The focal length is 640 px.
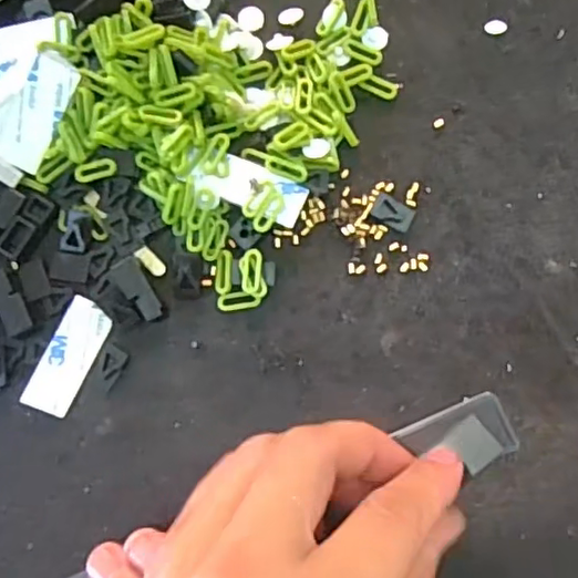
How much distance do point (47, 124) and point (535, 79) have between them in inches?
8.78

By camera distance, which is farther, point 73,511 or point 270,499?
point 73,511

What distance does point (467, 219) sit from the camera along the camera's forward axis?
0.283m

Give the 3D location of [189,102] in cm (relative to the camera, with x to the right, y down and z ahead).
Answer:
(-4.3, -8.2, 27.9)

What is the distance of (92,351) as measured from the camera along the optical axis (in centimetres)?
29.2

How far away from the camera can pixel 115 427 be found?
0.288 m

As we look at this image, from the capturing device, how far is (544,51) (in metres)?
0.287

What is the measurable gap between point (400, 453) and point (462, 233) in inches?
4.18

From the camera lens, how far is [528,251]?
279mm

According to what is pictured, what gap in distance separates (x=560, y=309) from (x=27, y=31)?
10.54 inches

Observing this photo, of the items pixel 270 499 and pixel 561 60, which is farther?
pixel 561 60

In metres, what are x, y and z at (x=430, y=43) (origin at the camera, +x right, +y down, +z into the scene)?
(0.067, -0.116, 0.292)

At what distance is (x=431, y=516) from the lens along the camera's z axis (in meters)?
0.200

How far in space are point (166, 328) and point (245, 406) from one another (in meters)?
0.050

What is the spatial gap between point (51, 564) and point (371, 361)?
162 millimetres

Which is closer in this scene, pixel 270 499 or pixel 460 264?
pixel 270 499

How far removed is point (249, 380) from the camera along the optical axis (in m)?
0.285

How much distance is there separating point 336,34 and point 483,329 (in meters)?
0.152

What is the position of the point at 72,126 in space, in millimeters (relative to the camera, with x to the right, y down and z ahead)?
(-96, -73, 287)

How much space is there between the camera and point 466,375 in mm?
279

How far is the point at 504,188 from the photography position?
0.283 m
